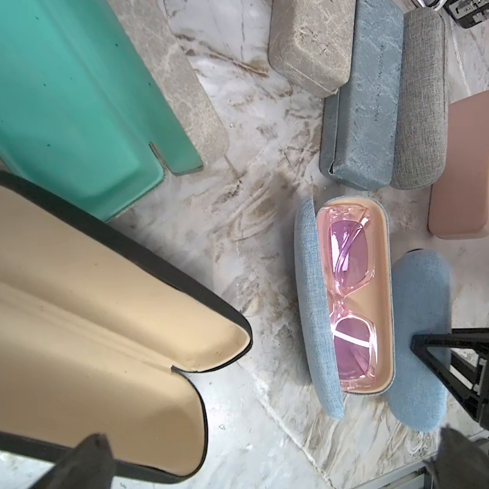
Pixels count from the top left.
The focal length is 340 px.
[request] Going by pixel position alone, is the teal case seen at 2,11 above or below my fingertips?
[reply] above
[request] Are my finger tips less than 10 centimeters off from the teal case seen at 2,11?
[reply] no
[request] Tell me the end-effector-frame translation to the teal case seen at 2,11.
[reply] 12.6 centimeters to the left, 11.2 centimeters up, 12.7 centimeters forward
